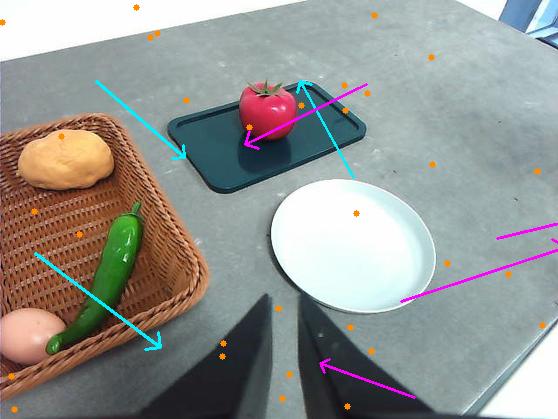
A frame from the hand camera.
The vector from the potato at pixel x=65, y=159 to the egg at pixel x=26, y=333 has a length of 19 cm.
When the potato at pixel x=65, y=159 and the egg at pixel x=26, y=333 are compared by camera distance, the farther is the potato.
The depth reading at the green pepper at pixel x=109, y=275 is 37 cm.
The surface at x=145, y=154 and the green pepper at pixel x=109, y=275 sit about 22 cm from each other.
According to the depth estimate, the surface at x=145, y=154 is 53 cm from the camera.
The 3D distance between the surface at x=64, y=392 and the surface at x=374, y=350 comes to 28 cm.
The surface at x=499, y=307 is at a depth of 43 cm.
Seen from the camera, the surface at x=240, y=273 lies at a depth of 43 cm.
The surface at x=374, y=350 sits 38 cm from the camera.
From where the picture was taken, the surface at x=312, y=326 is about 10 cm away.
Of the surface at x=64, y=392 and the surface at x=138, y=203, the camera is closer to the surface at x=64, y=392.
